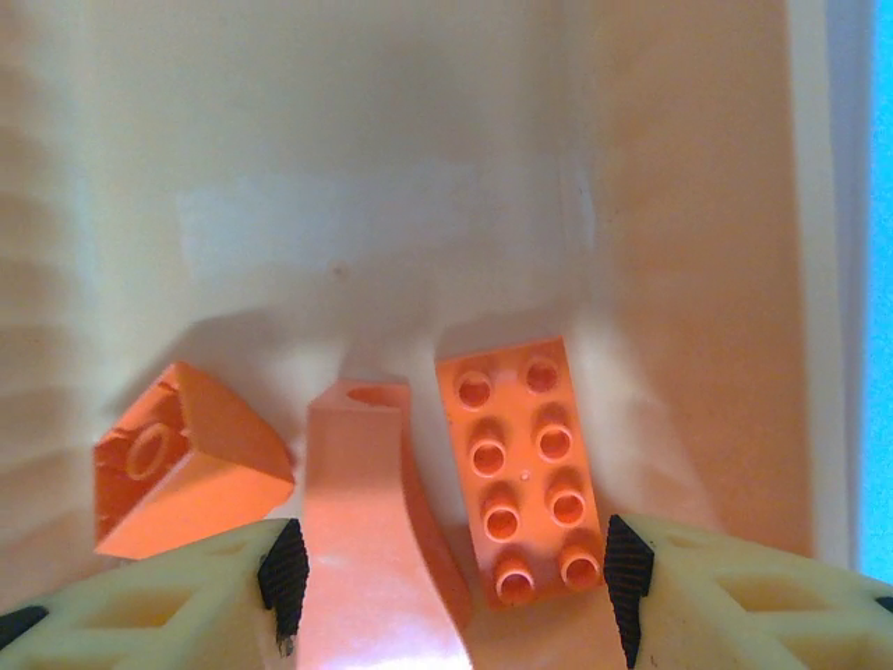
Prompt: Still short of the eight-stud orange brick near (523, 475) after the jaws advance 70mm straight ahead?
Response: No.

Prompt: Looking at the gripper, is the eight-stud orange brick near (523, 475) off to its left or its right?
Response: Right.

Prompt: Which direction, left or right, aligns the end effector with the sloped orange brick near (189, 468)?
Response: Left.

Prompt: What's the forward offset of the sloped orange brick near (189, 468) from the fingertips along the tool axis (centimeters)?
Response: 2cm.

